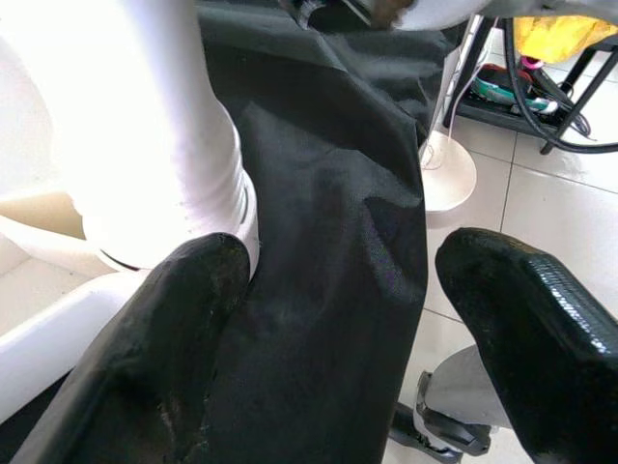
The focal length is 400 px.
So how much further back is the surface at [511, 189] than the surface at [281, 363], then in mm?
810
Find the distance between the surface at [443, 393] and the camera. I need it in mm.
490
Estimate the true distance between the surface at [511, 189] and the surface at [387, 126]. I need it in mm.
875
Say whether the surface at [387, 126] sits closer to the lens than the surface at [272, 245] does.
Nope.
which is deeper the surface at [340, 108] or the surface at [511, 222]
surface at [511, 222]
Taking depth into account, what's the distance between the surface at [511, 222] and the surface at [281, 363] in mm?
904
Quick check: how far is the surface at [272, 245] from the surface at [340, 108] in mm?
91
